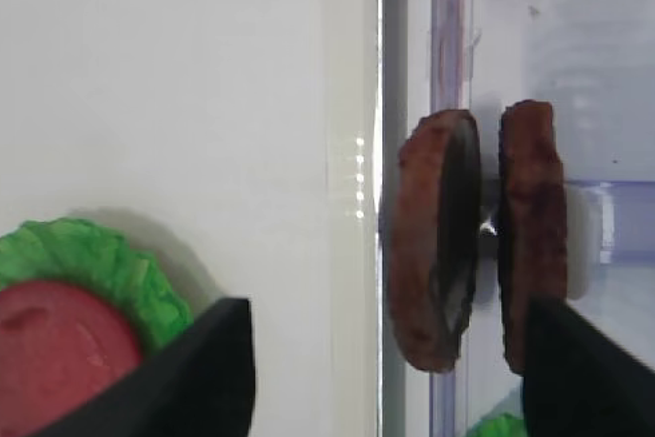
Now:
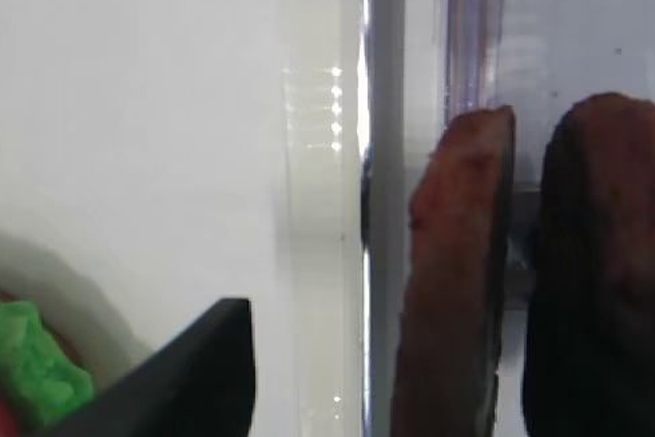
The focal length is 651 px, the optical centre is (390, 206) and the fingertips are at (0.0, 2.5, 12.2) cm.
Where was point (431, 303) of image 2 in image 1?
[409, 203]
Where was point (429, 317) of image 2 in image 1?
[408, 210]
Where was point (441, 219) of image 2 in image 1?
[415, 159]
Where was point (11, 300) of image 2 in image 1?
[136, 253]
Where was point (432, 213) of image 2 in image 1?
[411, 156]
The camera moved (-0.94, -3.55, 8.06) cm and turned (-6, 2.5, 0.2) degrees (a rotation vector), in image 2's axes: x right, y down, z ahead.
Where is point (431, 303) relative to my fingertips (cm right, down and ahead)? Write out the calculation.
Match in image 1: (409, 203)
Lens distortion: small
Corrected for the turn = (409, 203) rotated by (6, -2.5, -0.2) degrees = (380, 135)
Disparity in y = 135 − 303 = -168 px
Pixels from centre = 135 − 206 = -71 px
Depth = (focal length × move down − pixels from centre × move ahead) / disparity = (651 × (-3.55) − (-71) × 8.06) / (-168) = (-2311.05 − (-572.26)) / (-168) = -1738.79 / (-168) = 10.3 cm
Right of the camera = (x − centre x) × depth / focal length = (431 − 390) × 10.3 / 651 = 0.6 cm
Down from the camera = (y − centre y) × depth / focal length = (303 − 206) × 10.3 / 651 = 1.5 cm
Offset = (right, down, depth) − fingertips = (0.6, 1.5, 10.3) − (0.0, 2.5, 12.2) = (0.6, -1.0, -1.9) cm
Between the fingers? maybe
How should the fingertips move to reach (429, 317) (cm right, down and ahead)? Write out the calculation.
Match in image 1: (408, 210)
Lens distortion: small
Corrected for the turn = (408, 210) rotated by (6, -2.5, -0.2) degrees = (379, 142)
Disparity in y = 142 − 317 = -175 px
Pixels from centre = 142 − 206 = -64 px
Depth = (focal length × move down − pixels from centre × move ahead) / disparity = (651 × (-3.55) − (-64) × 8.06) / (-175) = (-2311.05 − (-515.84)) / (-175) = -1795.21 / (-175) = 10.3 cm
Right of the camera = (x − centre x) × depth / focal length = (429 − 390) × 10.3 / 651 = 0.6 cm
Down from the camera = (y − centre y) × depth / focal length = (317 − 206) × 10.3 / 651 = 1.8 cm
Offset = (right, down, depth) − fingertips = (0.6, 1.8, 10.3) − (0.0, 2.5, 12.2) = (0.6, -0.7, -1.9) cm
Between the fingers? maybe
